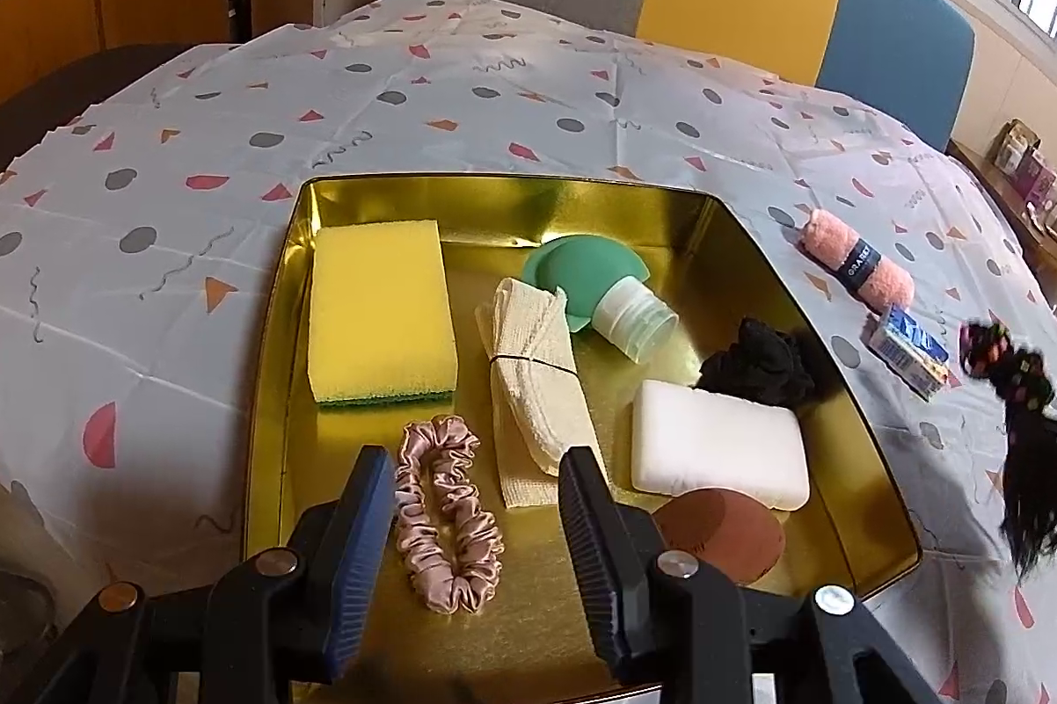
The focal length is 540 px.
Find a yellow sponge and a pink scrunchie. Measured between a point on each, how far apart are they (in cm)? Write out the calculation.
Yellow sponge: pixel (382, 326), depth ≈ 25.4 cm
Pink scrunchie: pixel (441, 446), depth ≈ 22.8 cm
Offset in the image plane ≈ 5.9 cm
Depth offset = 25.4 − 22.8 = 2.6 cm
Total distance = √(offset in the image plane² + depth offset²) = √(5.9² + 2.6²) = 6.4 cm
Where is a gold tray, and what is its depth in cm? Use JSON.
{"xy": [523, 656], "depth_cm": 18.3}
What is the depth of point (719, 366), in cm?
26.9
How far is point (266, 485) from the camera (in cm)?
19.1
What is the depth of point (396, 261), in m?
0.281
